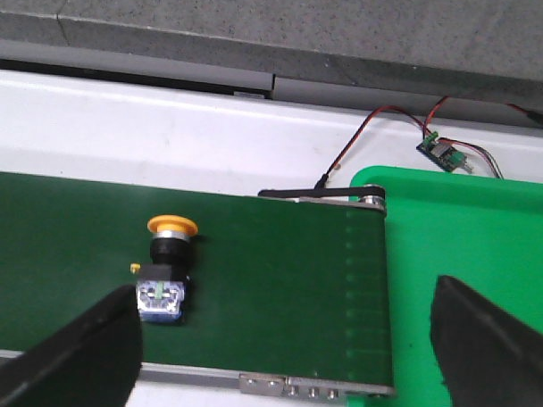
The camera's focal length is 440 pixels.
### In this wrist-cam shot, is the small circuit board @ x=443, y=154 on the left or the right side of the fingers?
Right

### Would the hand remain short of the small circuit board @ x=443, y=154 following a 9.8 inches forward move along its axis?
Yes

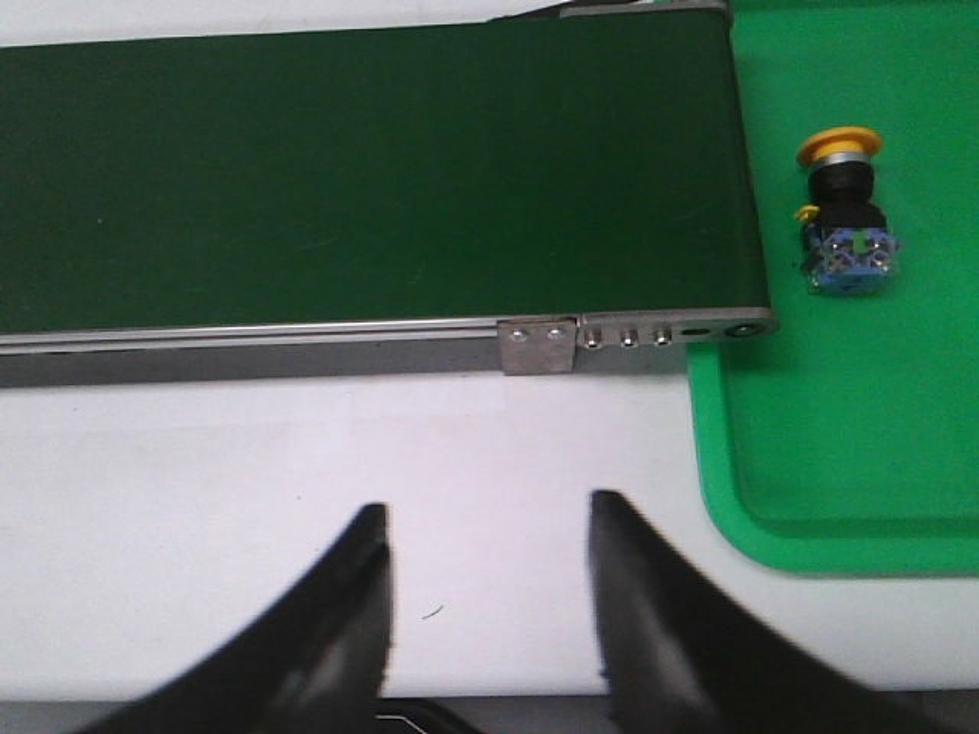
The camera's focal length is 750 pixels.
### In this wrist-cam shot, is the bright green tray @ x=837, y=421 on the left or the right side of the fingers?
Right

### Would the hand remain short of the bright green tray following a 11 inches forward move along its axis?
No

